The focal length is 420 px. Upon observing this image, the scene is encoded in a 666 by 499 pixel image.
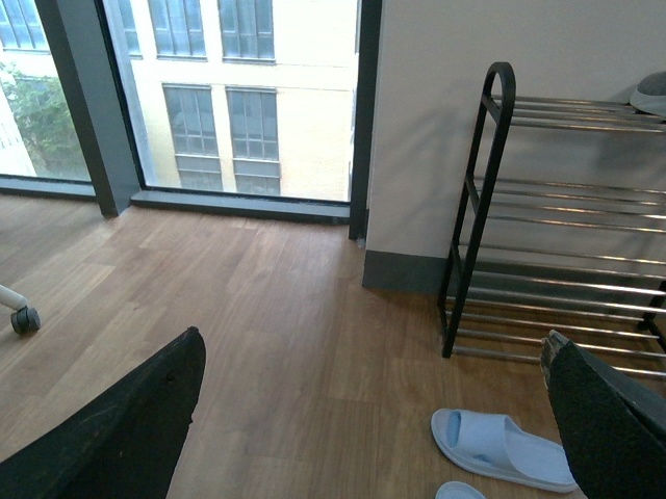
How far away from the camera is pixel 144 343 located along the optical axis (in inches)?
33.75

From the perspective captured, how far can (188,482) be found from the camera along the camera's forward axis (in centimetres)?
60.9

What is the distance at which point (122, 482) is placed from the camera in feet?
0.223

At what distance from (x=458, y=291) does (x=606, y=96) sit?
1.282 ft

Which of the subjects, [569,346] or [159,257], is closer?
[569,346]

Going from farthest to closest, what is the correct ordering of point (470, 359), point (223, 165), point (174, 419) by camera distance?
point (223, 165) → point (470, 359) → point (174, 419)

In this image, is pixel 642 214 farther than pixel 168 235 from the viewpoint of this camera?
No

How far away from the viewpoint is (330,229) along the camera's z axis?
1.216 meters

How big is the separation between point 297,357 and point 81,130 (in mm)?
952

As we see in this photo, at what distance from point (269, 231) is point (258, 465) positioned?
2.374 ft

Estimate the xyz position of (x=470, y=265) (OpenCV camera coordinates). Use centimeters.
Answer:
(22.2, 1.6, 66.5)

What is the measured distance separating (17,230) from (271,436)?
1.114m

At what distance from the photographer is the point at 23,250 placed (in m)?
1.168

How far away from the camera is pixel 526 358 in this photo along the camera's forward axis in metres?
0.790

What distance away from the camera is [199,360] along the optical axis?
96mm

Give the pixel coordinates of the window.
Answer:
(207, 94)

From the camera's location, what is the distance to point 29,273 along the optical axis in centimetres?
107.3

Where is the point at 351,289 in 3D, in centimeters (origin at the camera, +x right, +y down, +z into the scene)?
(4.5, 8.1, 98.7)
